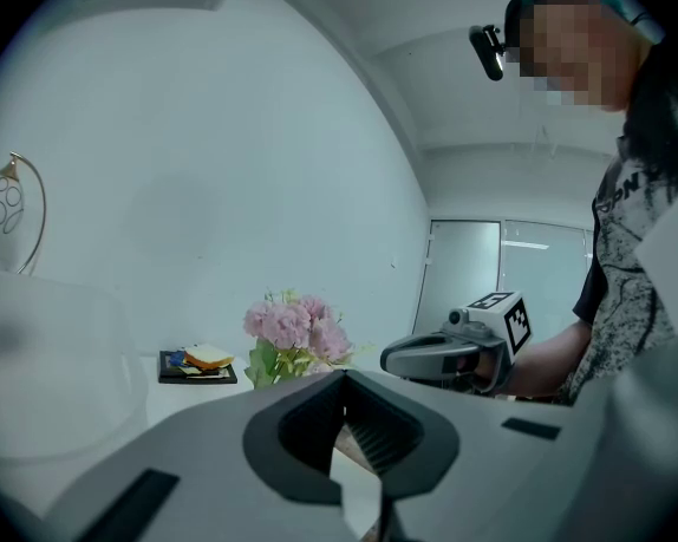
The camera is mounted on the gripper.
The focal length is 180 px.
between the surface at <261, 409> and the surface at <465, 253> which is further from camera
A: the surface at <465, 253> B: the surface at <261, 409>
A: the surface at <465, 253>
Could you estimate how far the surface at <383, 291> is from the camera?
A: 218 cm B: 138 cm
B: 138 cm
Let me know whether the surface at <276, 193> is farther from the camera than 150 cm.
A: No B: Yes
A: No
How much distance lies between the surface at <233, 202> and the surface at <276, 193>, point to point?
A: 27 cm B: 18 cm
B: 18 cm
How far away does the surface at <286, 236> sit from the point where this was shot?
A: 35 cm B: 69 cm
B: 69 cm
